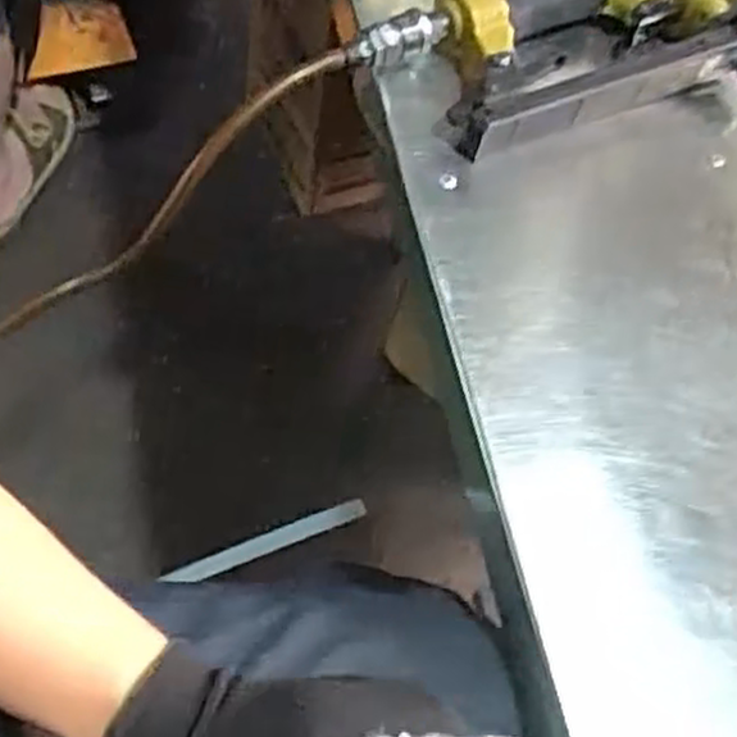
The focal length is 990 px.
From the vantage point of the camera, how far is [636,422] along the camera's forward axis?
0.473 m

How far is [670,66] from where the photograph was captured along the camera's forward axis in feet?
1.852

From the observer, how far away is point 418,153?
0.564 metres

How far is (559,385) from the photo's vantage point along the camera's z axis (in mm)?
478

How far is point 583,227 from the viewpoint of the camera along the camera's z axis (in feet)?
1.734

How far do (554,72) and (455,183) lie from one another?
82 millimetres

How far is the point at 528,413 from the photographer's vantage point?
469mm

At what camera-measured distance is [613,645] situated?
427 mm

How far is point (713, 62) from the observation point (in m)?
0.577

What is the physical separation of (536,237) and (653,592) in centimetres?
18.9

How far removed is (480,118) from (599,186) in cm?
7.5

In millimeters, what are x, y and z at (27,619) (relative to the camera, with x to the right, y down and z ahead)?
(-106, 79, 298)

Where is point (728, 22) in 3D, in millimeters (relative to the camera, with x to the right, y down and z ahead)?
(201, -193, 581)

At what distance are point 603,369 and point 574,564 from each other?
3.95 inches

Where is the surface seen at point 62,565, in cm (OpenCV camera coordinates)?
(-10.1, 6.5, 31.6)

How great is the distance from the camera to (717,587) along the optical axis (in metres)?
0.435

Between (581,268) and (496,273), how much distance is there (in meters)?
0.044

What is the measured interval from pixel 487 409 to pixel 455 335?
47 mm
